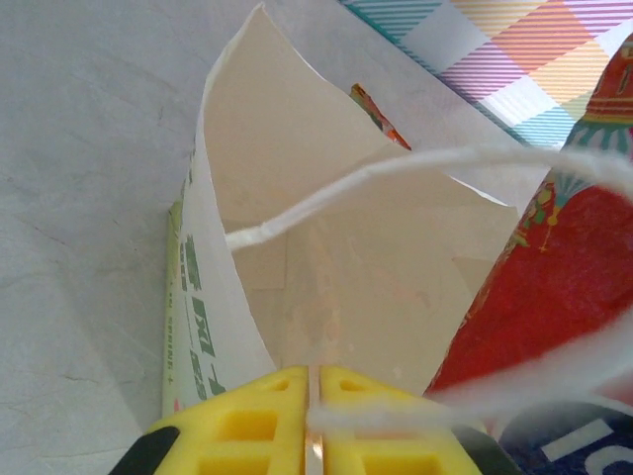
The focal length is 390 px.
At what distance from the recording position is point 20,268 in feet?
0.925

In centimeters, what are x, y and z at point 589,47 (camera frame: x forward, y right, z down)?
(50.8, 36.8, -25.2)

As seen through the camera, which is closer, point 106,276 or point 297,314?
point 106,276

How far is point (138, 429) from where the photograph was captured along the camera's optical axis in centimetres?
30.4

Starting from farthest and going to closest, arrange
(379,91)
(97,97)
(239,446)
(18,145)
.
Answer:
(379,91), (97,97), (18,145), (239,446)

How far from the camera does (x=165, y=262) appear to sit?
0.336 metres

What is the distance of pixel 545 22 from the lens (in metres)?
0.488

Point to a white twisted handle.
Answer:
(343, 186)

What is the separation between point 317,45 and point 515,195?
41.1 centimetres

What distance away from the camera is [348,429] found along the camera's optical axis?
63 mm

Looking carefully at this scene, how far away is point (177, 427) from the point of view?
2.48 inches

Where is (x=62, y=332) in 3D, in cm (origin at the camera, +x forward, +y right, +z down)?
(28.9, -18.6, 7.1)

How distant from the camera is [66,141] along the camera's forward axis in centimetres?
31.1

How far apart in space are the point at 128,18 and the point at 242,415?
399 mm

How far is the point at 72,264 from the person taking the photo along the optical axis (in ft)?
0.983

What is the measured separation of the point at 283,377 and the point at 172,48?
1.246 ft

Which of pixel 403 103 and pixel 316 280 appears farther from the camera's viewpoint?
pixel 403 103

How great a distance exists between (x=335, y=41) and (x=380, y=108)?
3.94 inches
